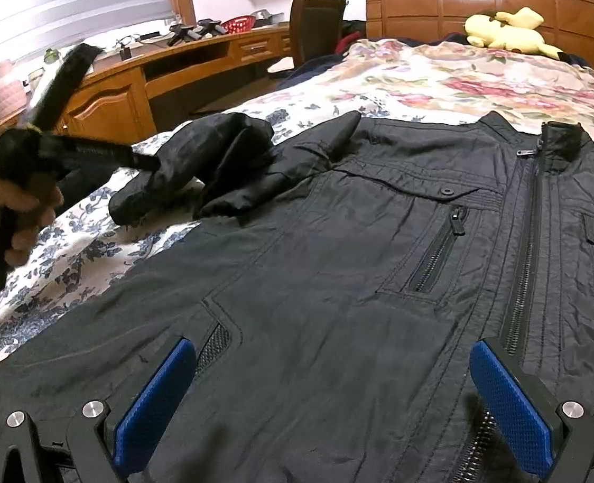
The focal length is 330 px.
how far away is the surface at column 378, row 180 from the camera in this shot
(A) 35 centimeters
(B) 22 centimeters
(A)

Tell me how far into the scene the surface at column 522, row 386 sits, measured from the camera.
(A) 7 centimeters
(B) 3 centimeters
(A)

how far is the surface at column 378, row 180 from the surface at column 522, row 386 in real life
(A) 12 centimeters
(B) 19 centimeters
(C) 8 centimeters
(D) 30 centimeters
(D)

Estimate the distance between the camera and the surface at column 109, row 21.
(A) 109 centimeters
(B) 77 centimeters
(A)

When you look at this photo, can you tell me which of the two, the surface at column 404, row 194 or the surface at column 489, row 131, is positioned farther away from the camera that took it?
(A) the surface at column 404, row 194
(B) the surface at column 489, row 131
(B)

Please report the distance between the lens and the surface at column 275, row 182.
(A) 5 centimeters
(B) 18 centimeters
(C) 9 centimeters
(D) 34 centimeters
(D)

Report the depth value at the surface at column 80, row 240.
(A) 51 centimeters
(B) 29 centimeters
(B)

